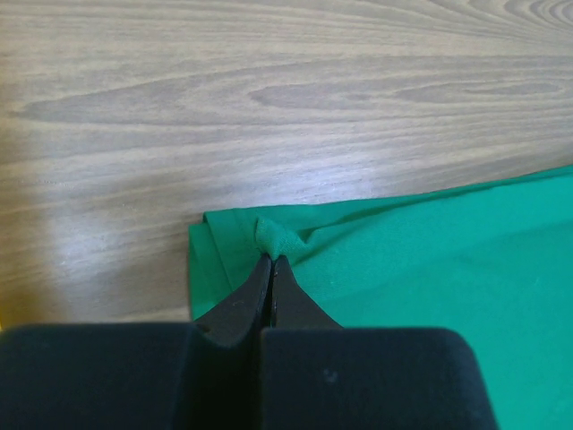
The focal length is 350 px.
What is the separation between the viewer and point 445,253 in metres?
0.279

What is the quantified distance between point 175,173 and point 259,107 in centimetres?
6.7

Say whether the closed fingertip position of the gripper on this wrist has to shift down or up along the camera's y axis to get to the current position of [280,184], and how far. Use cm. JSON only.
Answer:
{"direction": "up", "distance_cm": 3.9}

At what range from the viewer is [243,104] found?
21.5 centimetres

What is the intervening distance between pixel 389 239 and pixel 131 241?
0.552 feet

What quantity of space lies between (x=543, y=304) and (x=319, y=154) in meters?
0.272

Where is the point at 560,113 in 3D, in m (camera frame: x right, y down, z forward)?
(0.271, -0.107, 0.347)

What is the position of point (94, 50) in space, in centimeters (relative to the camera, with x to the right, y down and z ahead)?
(-10.3, -8.9, 18.3)

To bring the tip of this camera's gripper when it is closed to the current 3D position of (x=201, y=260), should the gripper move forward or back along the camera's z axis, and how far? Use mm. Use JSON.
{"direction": "forward", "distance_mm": 49}

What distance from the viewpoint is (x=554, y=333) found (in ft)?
1.102

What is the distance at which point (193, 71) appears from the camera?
203mm

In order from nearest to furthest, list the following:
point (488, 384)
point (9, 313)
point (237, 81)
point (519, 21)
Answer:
point (9, 313), point (237, 81), point (488, 384), point (519, 21)

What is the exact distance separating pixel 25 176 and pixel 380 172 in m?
0.214

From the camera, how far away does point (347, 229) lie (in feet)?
0.785

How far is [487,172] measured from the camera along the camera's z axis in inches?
11.92

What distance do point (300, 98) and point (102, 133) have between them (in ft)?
0.397

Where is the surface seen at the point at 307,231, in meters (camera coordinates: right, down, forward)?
(0.012, 0.007, 0.227)

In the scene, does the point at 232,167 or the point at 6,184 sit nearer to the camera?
the point at 6,184

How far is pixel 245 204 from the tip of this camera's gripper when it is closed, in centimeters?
7.3

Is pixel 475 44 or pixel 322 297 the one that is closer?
pixel 322 297

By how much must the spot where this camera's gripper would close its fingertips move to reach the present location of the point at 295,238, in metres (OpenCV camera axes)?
(0.010, -0.005, 0.069)

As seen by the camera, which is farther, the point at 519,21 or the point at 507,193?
the point at 519,21

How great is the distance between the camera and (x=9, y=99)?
16.8 centimetres

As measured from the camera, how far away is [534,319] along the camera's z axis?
325mm

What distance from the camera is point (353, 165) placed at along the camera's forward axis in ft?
0.810

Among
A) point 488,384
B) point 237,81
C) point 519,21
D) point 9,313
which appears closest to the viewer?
point 9,313

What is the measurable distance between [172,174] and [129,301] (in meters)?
0.073
